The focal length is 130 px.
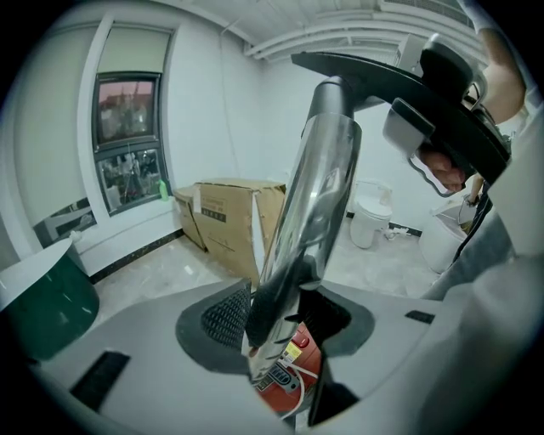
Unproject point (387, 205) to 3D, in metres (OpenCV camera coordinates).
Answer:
(1.130, -0.098, 1.035)

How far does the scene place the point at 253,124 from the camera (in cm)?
176.8

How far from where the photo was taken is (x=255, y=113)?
172.4cm

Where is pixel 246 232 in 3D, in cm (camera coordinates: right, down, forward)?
(-13.2, 8.2, 59.2)

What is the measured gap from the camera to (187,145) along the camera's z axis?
1110 millimetres

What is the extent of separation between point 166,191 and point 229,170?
2.748 feet

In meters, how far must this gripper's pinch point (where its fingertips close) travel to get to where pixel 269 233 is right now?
0.562

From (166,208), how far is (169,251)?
0.444 meters

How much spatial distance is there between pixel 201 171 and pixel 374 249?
2.130 metres

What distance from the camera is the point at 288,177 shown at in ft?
5.778

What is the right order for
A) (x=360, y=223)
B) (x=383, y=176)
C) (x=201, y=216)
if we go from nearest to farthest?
(x=201, y=216) < (x=360, y=223) < (x=383, y=176)

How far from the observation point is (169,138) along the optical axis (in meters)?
0.936

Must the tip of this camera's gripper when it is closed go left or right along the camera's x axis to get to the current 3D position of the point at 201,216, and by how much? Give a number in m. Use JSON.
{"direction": "left", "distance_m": 0.489}

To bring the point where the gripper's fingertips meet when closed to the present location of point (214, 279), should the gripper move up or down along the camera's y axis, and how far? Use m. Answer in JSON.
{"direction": "down", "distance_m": 0.435}

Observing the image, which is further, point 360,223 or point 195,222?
point 360,223

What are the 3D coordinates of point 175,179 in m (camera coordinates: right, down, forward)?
(-1.019, -0.367, 1.113)

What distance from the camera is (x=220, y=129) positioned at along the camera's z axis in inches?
53.88

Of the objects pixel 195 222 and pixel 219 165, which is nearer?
pixel 195 222

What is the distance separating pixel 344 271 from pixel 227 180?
1.133 metres

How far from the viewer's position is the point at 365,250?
3.790ft

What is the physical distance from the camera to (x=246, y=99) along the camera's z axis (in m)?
1.517

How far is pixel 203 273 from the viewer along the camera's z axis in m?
0.893

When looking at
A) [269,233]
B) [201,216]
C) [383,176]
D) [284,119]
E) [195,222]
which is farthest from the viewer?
[284,119]

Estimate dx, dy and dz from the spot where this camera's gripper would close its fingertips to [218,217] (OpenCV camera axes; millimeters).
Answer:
(-310, -42, 560)

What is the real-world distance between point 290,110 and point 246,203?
1.931 meters

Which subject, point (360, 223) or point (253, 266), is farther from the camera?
point (360, 223)

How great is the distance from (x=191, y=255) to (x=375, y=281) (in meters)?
1.624
